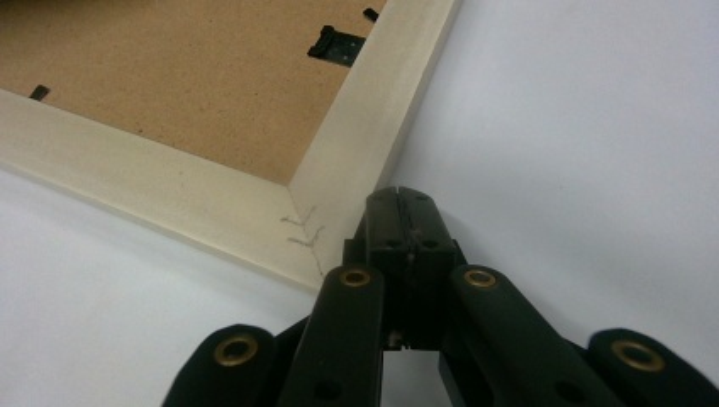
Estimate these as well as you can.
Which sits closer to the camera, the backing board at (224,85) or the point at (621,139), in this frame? Looks like the point at (621,139).
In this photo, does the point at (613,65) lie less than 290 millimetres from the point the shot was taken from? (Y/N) Y
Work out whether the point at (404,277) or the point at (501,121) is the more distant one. The point at (501,121) is more distant.
